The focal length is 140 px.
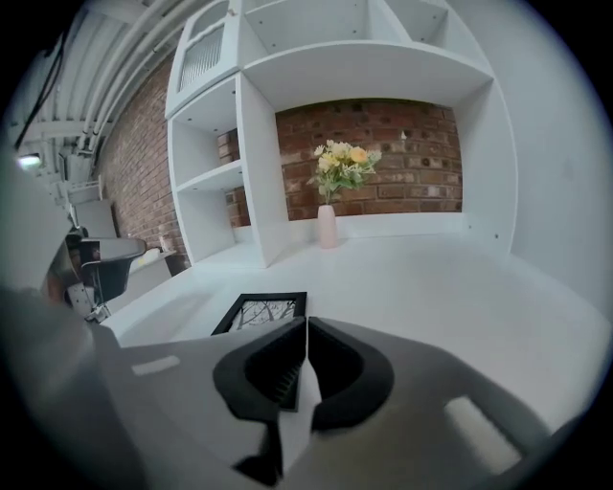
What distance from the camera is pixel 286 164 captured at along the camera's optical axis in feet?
1.773

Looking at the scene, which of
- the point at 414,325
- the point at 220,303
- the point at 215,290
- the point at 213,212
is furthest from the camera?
the point at 213,212

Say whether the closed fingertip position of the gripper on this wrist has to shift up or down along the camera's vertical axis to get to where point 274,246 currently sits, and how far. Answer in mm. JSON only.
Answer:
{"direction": "up", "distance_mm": 50}

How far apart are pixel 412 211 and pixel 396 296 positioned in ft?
1.590

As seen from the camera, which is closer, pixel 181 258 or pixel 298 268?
pixel 298 268

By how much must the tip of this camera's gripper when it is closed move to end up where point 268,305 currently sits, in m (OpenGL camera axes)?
(-0.051, -0.041, -0.102)

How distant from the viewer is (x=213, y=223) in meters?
0.482

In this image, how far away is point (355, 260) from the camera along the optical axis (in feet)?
1.080

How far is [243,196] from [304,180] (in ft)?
0.959

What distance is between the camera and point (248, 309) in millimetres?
203

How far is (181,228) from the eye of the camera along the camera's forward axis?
1.201 ft

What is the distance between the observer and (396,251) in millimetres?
350

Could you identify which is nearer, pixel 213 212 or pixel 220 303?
pixel 220 303

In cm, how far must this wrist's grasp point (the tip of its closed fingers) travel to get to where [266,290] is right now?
16.3

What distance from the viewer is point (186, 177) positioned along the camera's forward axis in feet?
1.168

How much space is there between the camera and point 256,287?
10.46 inches

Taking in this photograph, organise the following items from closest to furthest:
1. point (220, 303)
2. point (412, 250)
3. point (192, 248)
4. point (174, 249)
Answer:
point (220, 303)
point (412, 250)
point (192, 248)
point (174, 249)

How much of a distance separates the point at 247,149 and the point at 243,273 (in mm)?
283

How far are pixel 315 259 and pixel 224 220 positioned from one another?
0.425m

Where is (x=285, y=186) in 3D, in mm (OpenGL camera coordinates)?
(-84, 247, -571)

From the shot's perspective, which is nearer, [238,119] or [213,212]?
[238,119]

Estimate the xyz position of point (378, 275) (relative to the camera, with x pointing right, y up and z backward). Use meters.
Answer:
(0.141, -0.058, -0.259)

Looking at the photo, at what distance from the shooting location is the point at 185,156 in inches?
13.35

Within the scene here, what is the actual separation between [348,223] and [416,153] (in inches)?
16.33

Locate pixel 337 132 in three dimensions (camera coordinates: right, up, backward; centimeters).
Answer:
(12.2, 43.7, -46.7)

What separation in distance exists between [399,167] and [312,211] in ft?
1.310

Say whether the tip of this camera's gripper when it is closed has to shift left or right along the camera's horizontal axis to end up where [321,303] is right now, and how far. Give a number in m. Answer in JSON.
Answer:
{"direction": "right", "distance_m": 0.030}
